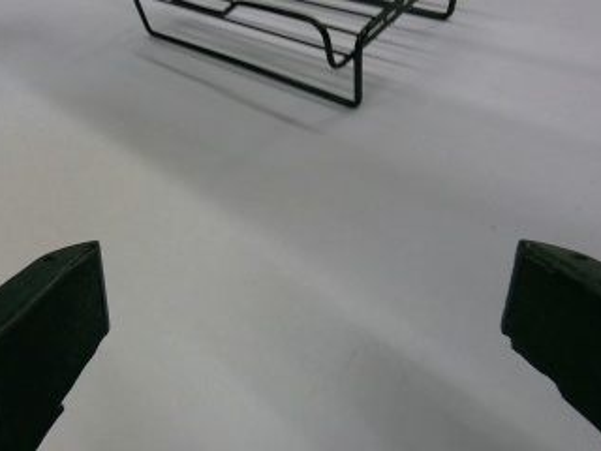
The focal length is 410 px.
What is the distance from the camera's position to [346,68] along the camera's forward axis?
256mm

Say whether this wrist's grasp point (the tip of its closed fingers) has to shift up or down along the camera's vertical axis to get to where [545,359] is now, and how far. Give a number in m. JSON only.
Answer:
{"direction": "down", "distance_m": 0.020}

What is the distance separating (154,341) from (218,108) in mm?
147

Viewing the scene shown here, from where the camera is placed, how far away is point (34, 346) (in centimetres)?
6.2

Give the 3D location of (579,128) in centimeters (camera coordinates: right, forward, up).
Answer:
(13.1, 20.4, 4.6)

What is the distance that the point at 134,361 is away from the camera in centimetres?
15.3

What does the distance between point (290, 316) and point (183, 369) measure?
0.045 m

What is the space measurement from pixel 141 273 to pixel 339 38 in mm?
204

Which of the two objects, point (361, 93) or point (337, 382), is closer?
point (337, 382)

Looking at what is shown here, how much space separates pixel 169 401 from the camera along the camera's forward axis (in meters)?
0.143

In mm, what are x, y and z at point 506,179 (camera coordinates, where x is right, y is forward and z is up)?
(91, 190, 21)

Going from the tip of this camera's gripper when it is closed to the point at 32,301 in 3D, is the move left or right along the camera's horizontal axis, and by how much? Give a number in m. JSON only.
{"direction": "left", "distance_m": 0.042}

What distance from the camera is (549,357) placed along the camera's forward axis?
0.270 feet

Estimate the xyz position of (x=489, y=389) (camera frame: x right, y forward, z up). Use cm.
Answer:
(6.1, 13.7, -5.3)

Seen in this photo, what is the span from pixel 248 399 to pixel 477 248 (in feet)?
0.349

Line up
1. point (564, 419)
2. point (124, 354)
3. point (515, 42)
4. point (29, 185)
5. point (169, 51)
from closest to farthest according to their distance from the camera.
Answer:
point (564, 419) < point (124, 354) < point (29, 185) < point (515, 42) < point (169, 51)

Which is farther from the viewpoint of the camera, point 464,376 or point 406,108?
point 406,108

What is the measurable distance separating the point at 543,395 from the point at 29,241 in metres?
0.228

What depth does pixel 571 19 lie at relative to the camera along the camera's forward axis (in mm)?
260

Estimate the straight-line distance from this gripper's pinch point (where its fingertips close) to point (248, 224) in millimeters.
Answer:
80

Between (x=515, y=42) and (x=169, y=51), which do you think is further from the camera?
(x=169, y=51)

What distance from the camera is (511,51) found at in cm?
24.8

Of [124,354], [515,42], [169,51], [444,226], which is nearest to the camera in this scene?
[124,354]

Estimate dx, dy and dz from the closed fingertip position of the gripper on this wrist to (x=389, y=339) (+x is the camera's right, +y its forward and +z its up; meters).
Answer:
(0.033, 0.037, -0.034)

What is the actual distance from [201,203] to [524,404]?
15.2 centimetres

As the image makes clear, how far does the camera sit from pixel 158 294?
0.560 ft

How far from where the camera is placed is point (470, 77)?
0.237 m
